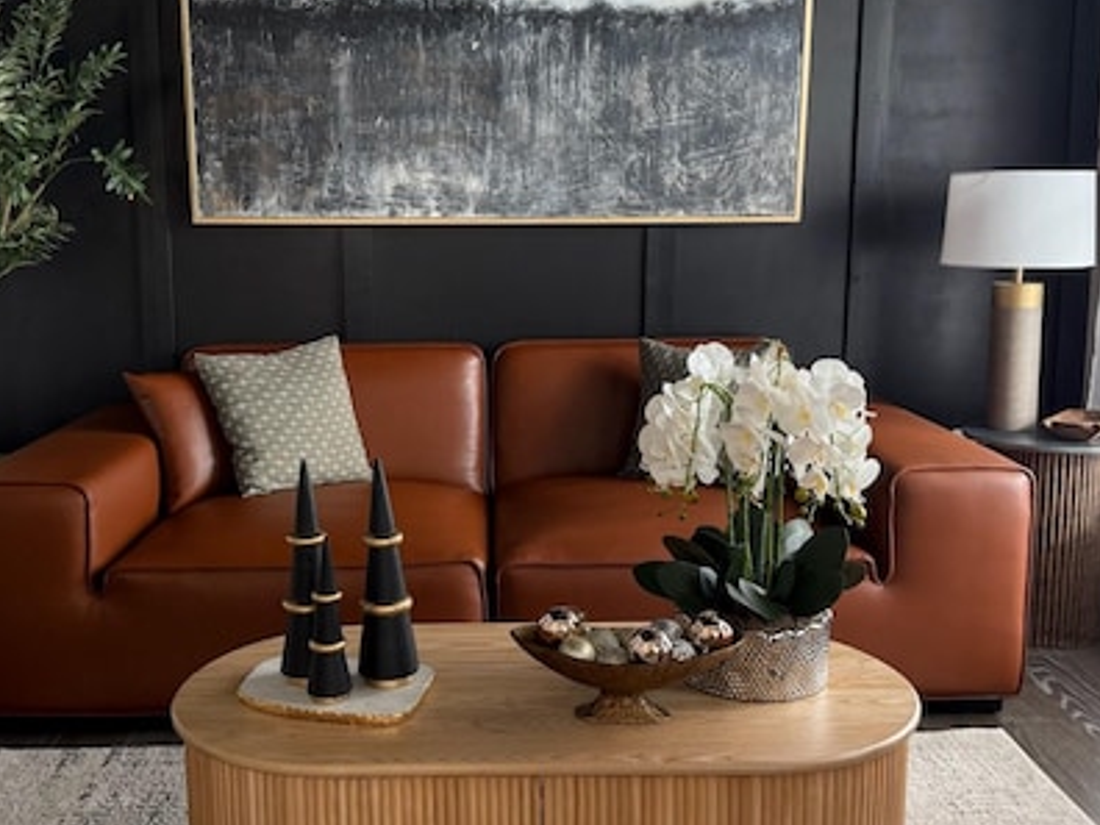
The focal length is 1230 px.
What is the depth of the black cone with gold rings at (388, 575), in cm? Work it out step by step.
Endpoints: (381, 462), (381, 685)
True size ≈ 35.7 cm
Apparent size = 685 - 462 = 223 px
Distance = focal length · true size / apparent size = 1230 · 35.7 / 223 = 196.9 cm
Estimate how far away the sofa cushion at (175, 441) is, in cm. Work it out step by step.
Endpoints: (154, 371), (196, 501)
True size ≈ 35.9 cm
Apparent size = √((196 - 154)² + (501 - 371)²) = 137 px
Distance = focal length · true size / apparent size = 1230 · 35.9 / 137 = 322.3 cm
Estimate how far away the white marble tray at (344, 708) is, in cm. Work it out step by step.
Endpoints: (237, 689), (425, 697)
True size ≈ 29.6 cm
Apparent size = √((425 - 237)² + (697 - 689)²) = 188 px
Distance = focal length · true size / apparent size = 1230 · 29.6 / 188 = 193.7 cm
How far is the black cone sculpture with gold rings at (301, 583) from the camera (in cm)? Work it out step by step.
Endpoints: (309, 473), (284, 676)
True size ≈ 32.4 cm
Apparent size = √((309 - 284)² + (676 - 473)²) = 205 px
Distance = focal length · true size / apparent size = 1230 · 32.4 / 205 = 194.4 cm
